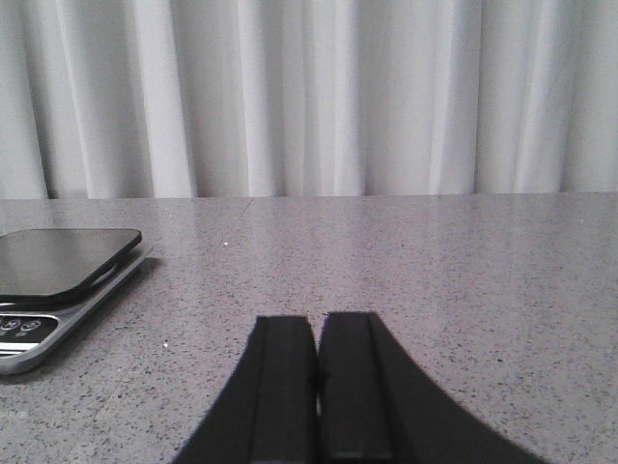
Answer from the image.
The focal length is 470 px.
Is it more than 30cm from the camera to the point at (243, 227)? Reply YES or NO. YES
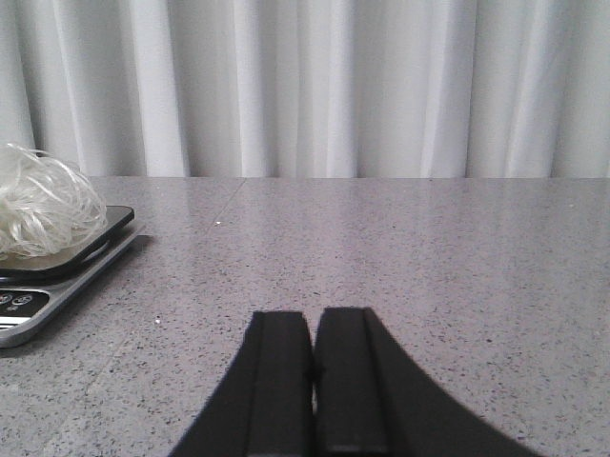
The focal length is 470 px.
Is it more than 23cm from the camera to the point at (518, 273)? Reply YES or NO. YES
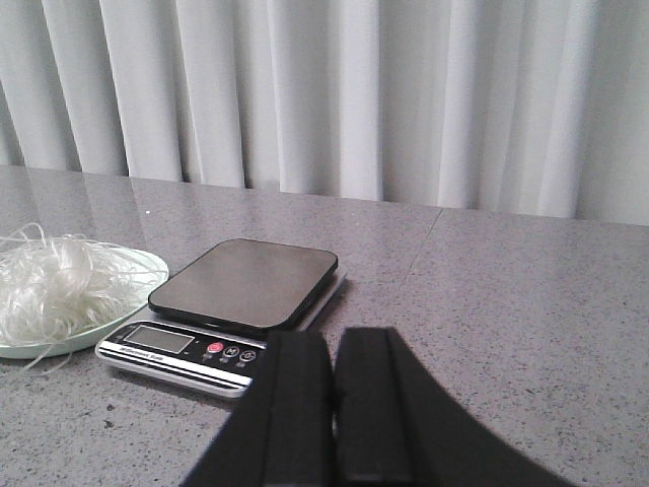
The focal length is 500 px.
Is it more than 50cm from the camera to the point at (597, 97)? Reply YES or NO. YES
